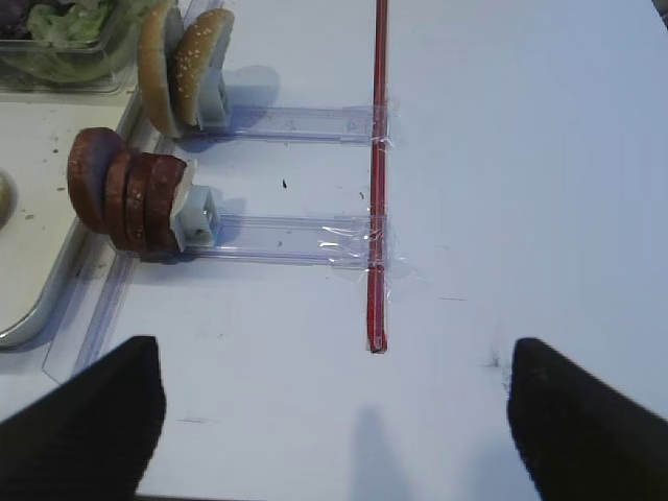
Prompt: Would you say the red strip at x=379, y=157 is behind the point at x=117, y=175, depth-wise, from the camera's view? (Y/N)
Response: Y

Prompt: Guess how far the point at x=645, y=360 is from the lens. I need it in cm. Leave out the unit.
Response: 28.3

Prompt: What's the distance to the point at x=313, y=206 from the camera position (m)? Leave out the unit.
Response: 0.346

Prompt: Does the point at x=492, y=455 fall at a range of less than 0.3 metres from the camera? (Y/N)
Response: Y

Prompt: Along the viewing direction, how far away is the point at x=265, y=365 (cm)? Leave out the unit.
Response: 27.8

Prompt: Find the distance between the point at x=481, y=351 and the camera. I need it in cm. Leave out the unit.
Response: 28.5

